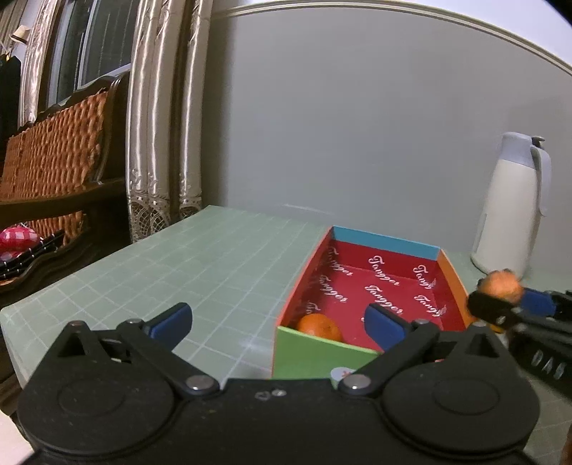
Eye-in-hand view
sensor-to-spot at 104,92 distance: 22.3 inches
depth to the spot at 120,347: 3.1 inches
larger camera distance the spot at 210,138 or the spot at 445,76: the spot at 210,138
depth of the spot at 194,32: 18.2 inches
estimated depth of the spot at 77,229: 23.5 inches
